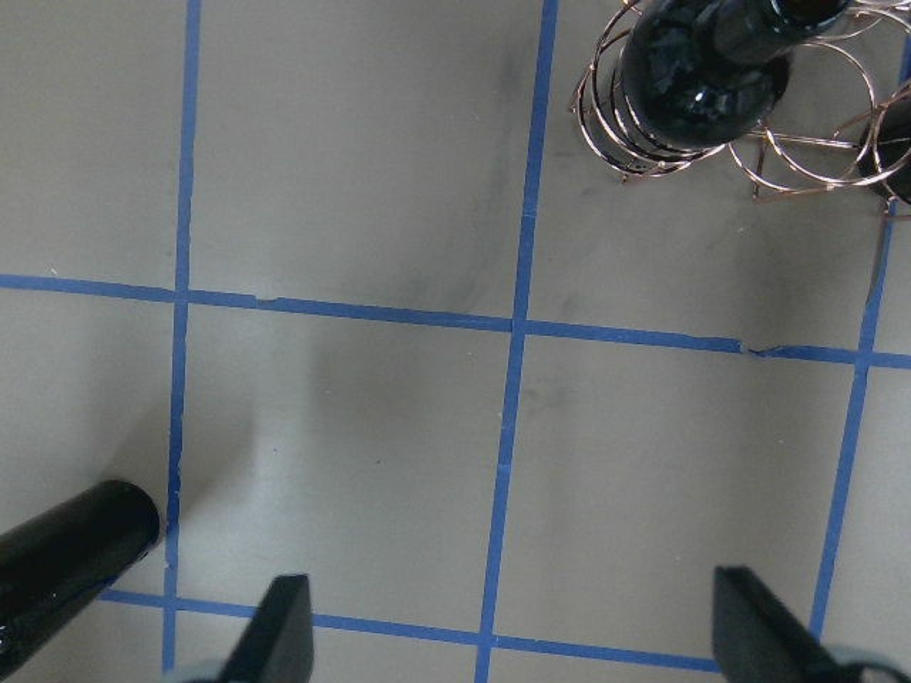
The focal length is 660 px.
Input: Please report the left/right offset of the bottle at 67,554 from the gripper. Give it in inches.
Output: Relative to the jaws, the side-to-side position of the bottle at 67,554 is 9.9 in left.
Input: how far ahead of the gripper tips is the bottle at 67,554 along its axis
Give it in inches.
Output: The approach-axis offset between the TCP and the bottle at 67,554 is 9.2 in.
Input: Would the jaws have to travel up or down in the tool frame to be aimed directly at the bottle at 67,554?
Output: For pointing at the bottle at 67,554, the required vertical shift in the end effector's frame is down.
